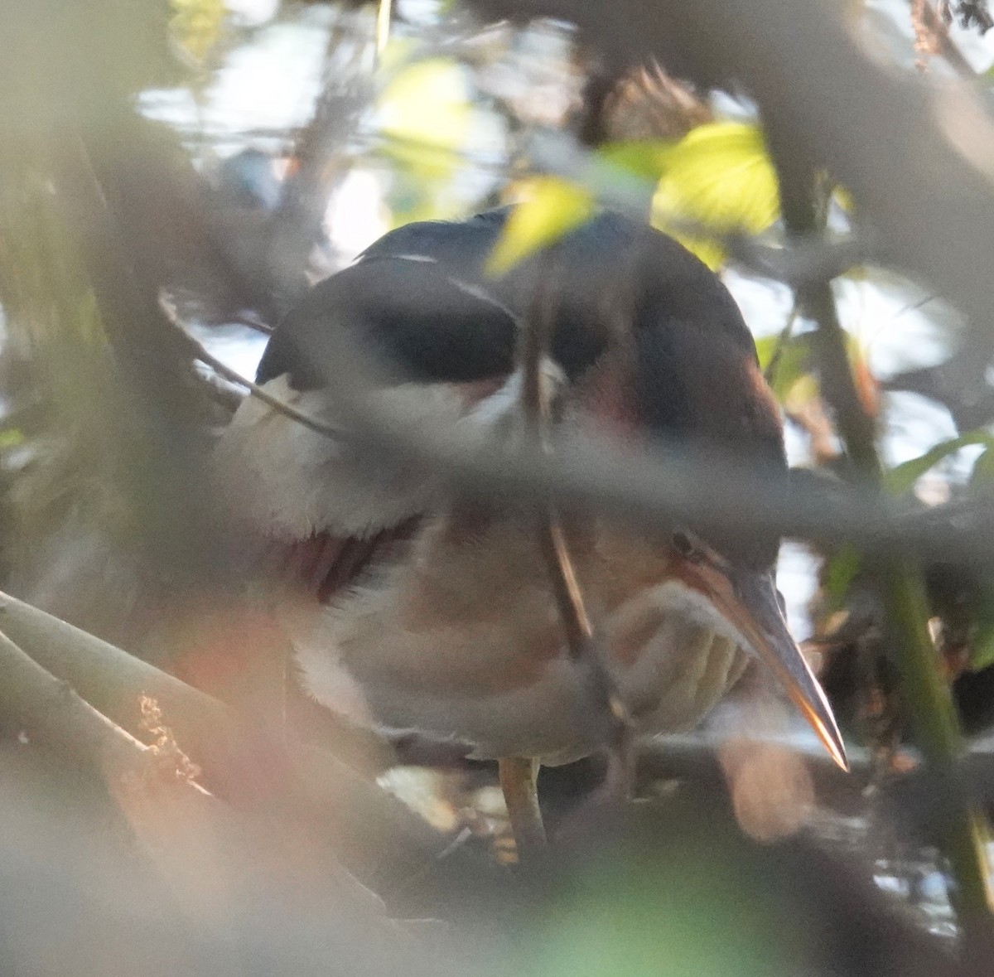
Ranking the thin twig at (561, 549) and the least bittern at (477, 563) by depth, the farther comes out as the least bittern.
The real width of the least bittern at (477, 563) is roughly 106 millimeters.
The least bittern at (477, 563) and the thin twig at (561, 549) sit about 123 millimeters from each other.
